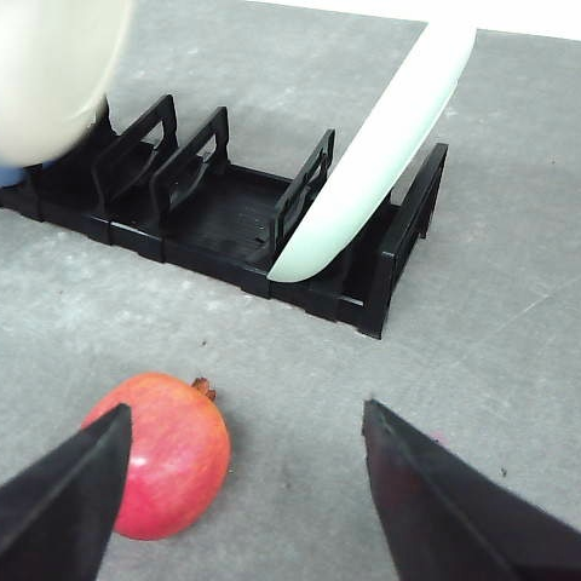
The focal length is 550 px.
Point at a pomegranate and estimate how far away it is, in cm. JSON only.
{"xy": [170, 454], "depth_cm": 25.2}
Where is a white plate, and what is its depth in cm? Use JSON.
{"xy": [36, 73], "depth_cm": 38.2}
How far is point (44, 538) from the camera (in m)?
0.080
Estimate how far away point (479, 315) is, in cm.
36.9
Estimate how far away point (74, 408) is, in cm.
34.6
